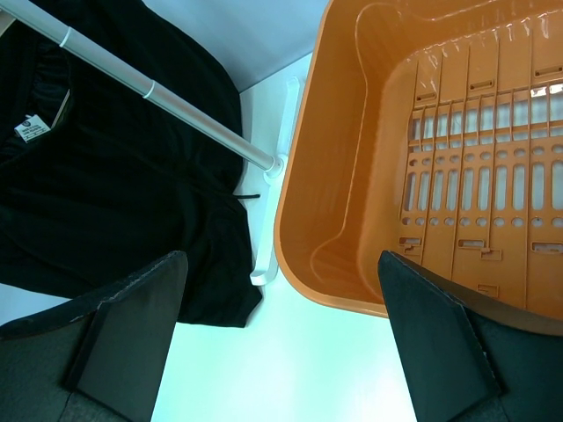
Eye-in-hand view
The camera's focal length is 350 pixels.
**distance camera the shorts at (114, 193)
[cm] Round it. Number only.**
48

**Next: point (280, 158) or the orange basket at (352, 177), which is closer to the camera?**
orange basket at (352, 177)

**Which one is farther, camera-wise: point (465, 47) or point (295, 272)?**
point (465, 47)

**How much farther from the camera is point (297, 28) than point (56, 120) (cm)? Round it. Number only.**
21

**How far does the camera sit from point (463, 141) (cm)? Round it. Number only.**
40

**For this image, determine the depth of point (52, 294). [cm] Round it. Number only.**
43

